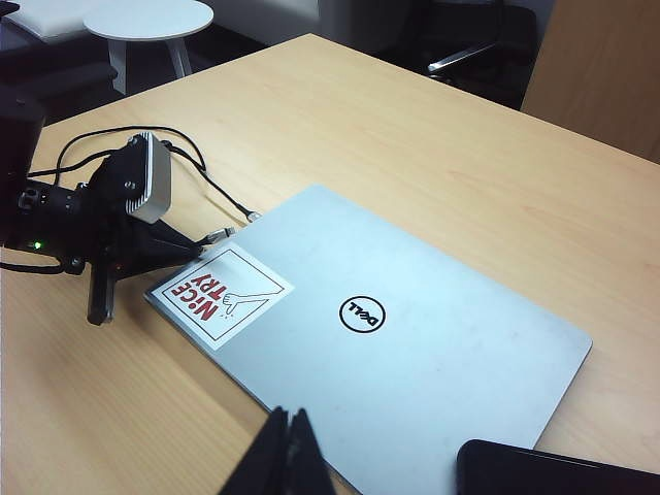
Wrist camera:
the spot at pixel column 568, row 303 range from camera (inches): 18
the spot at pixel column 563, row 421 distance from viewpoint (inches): 14
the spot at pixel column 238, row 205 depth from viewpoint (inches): 20
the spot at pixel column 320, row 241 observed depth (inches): 19
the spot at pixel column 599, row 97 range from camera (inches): 69
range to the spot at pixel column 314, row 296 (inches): 17
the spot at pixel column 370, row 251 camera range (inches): 18
